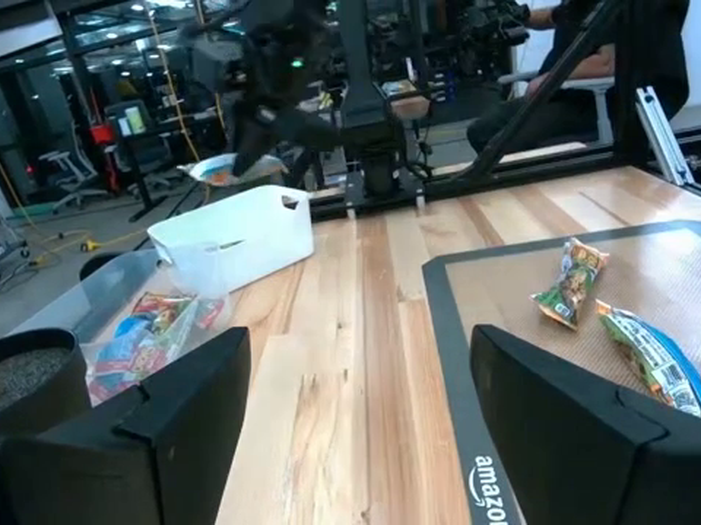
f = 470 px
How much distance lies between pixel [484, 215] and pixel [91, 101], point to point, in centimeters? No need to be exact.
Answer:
450 centimeters
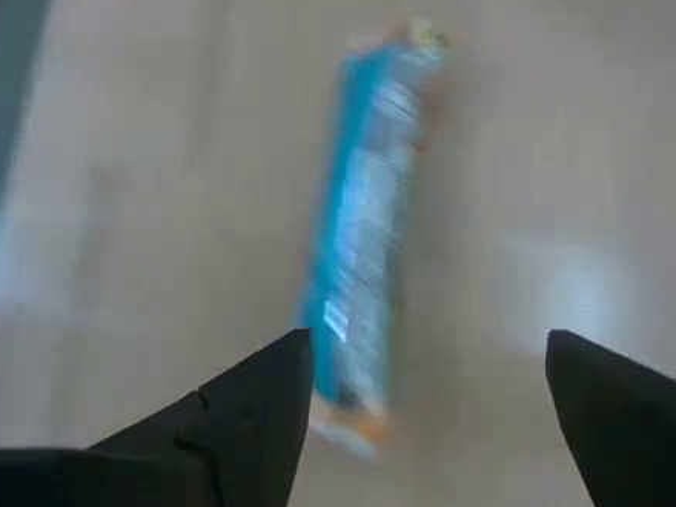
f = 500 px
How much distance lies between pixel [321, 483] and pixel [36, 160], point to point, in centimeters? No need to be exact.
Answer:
16 centimeters
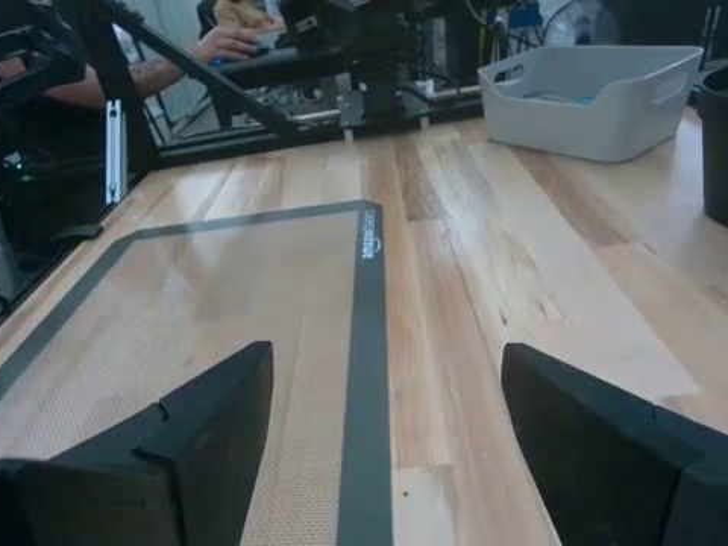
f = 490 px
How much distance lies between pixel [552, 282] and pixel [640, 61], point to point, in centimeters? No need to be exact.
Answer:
36 centimeters
